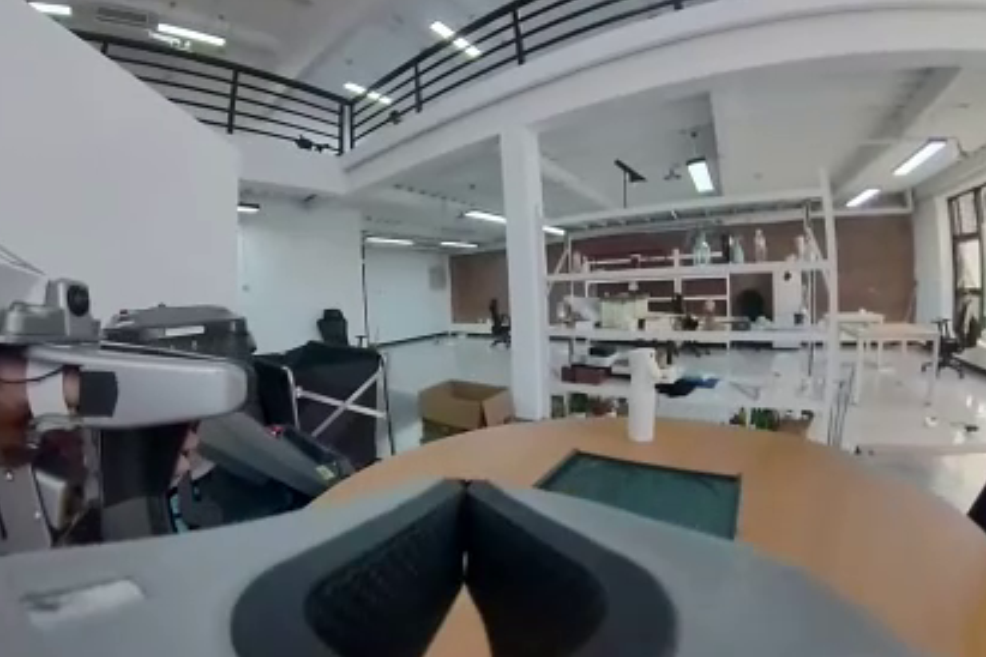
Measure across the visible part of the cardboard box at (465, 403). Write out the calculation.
Real span: about 71.8 cm
Edges: (419, 415), (508, 393)
Apparent span = sqrt((508 - 419)^2 + (415 - 393)^2) = 92 px
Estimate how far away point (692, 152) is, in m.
3.59
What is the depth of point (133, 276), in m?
1.31
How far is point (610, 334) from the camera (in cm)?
238.0
